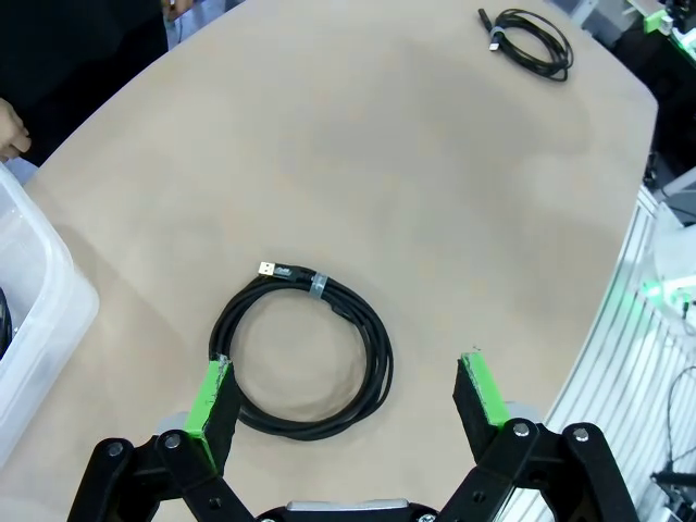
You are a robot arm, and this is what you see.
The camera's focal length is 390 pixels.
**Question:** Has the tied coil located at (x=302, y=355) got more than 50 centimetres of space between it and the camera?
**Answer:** Nope.

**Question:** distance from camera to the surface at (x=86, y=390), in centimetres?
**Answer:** About 29.4 centimetres.

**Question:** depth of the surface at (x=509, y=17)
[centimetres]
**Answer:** About 49.1 centimetres.

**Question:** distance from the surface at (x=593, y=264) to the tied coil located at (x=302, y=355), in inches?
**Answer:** About 13.6 inches.

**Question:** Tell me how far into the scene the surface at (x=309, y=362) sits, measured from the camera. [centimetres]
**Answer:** About 33.2 centimetres.

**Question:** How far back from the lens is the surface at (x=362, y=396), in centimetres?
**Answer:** About 31.0 centimetres.

